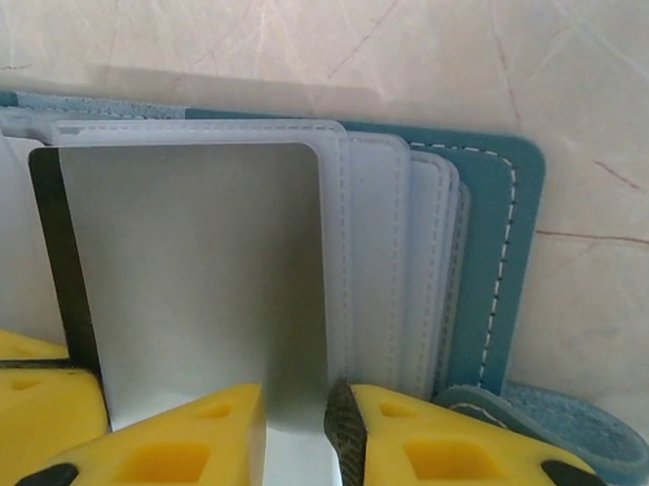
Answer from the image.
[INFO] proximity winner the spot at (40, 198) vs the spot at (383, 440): spot at (383, 440)
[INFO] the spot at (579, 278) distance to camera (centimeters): 7.9
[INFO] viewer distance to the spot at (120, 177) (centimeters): 8.7
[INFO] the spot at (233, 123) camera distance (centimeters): 8.5
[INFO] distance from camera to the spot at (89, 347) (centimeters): 10.2
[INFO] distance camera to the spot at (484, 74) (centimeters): 7.3
